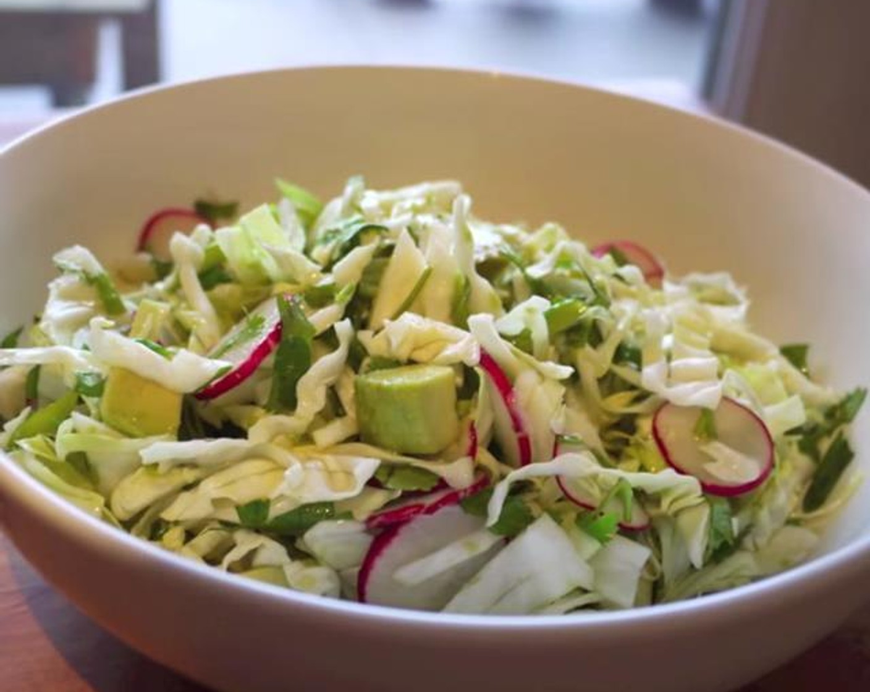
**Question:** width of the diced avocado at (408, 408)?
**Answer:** about 2.4 cm

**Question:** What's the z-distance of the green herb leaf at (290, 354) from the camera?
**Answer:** about 41.7 cm

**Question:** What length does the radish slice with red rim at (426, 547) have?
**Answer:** about 3.3 cm

